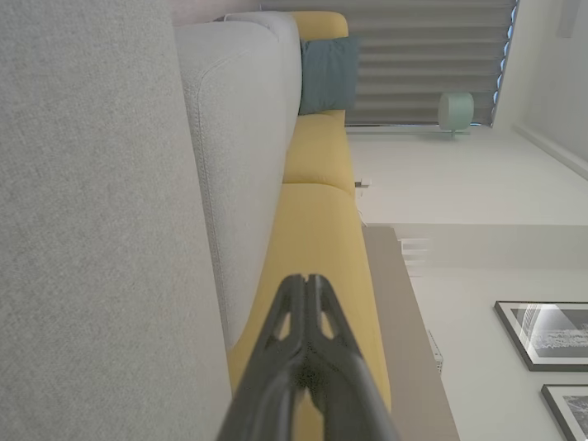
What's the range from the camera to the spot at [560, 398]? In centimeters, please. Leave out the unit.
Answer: 138
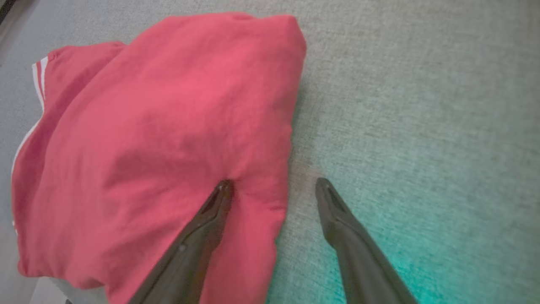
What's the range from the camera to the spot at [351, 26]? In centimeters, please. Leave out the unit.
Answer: 11
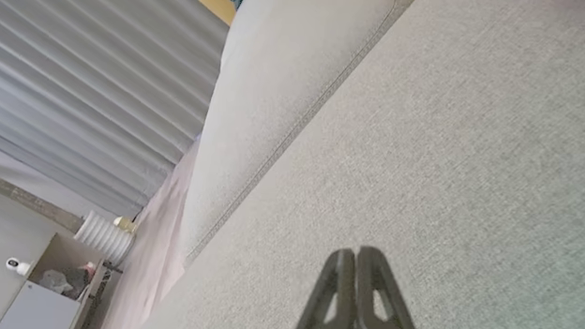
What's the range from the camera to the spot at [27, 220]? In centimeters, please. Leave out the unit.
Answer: 351
